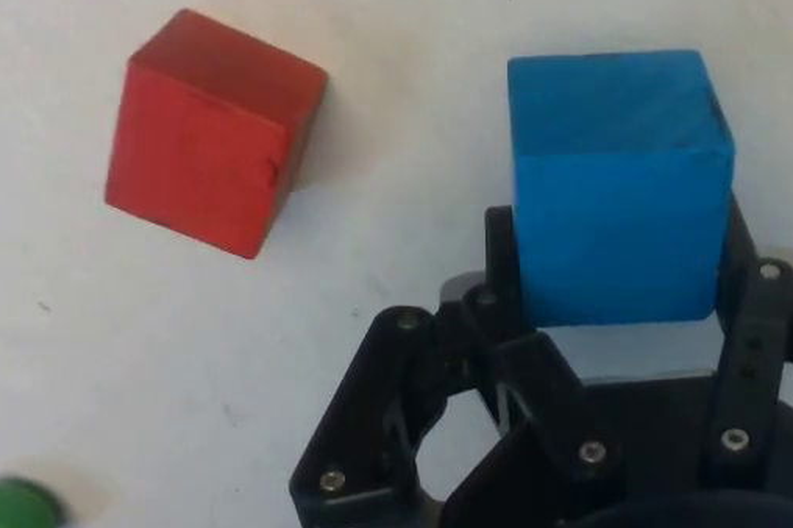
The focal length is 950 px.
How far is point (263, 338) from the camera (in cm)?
38.6
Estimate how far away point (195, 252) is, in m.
0.36
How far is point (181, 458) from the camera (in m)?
0.43
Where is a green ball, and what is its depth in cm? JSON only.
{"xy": [24, 510], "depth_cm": 42.7}
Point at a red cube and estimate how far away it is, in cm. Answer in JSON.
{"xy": [219, 105], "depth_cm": 27.3}
